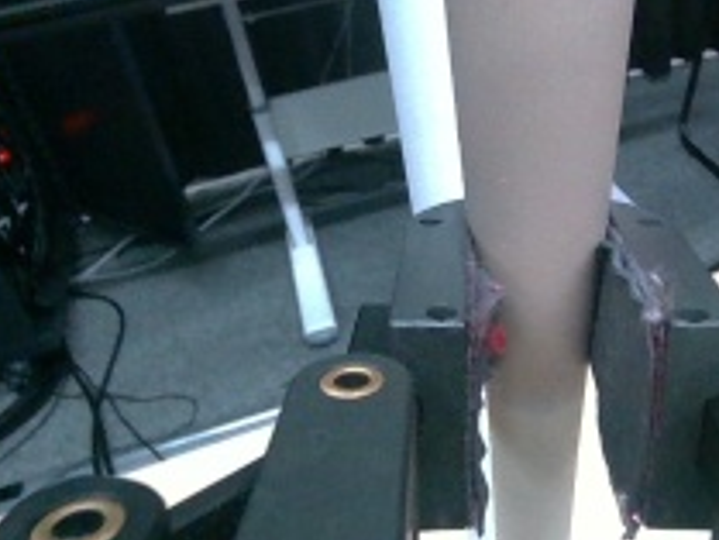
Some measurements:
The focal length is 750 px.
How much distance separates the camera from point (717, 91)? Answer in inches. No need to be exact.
80 inches
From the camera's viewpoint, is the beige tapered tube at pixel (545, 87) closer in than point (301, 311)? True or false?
true
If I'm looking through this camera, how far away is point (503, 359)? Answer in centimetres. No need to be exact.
10 centimetres
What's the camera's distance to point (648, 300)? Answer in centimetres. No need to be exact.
8 centimetres
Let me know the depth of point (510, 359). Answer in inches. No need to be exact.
4 inches
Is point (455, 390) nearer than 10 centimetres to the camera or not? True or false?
true
